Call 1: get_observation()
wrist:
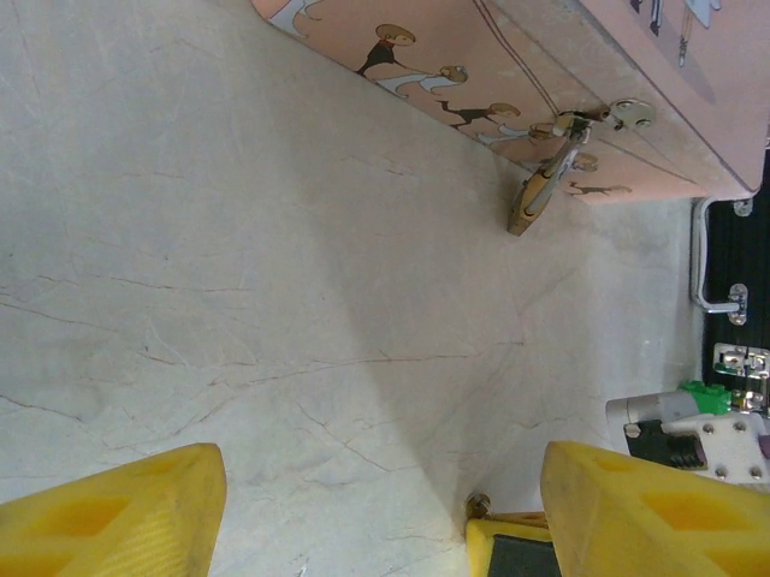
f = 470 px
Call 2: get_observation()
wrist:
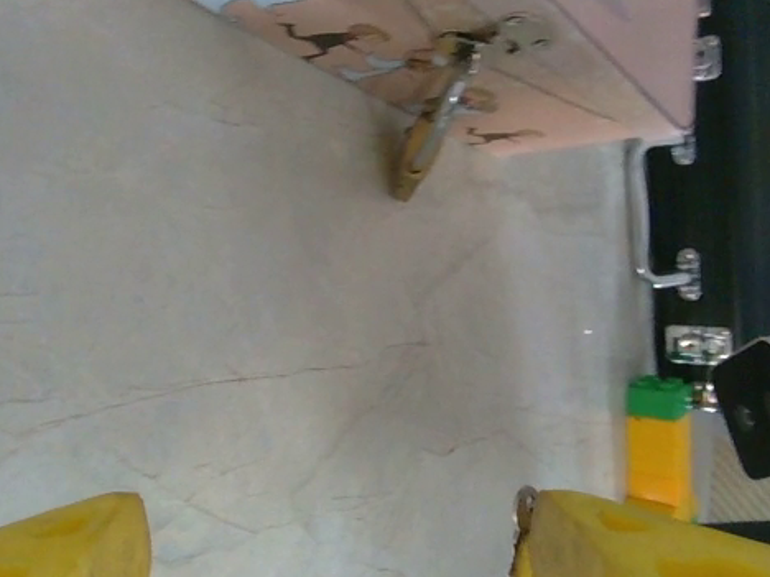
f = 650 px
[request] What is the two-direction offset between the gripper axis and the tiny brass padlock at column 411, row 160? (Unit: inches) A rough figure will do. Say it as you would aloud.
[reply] one inch right / zero inches up
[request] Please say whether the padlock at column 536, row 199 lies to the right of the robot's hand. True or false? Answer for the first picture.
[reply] true
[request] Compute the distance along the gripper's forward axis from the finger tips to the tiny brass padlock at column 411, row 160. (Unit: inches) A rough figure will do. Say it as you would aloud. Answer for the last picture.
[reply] six inches
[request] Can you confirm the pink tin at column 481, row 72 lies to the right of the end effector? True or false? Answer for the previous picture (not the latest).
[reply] true
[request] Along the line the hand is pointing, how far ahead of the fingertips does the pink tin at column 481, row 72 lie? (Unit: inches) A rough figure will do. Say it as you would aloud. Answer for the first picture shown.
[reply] four inches
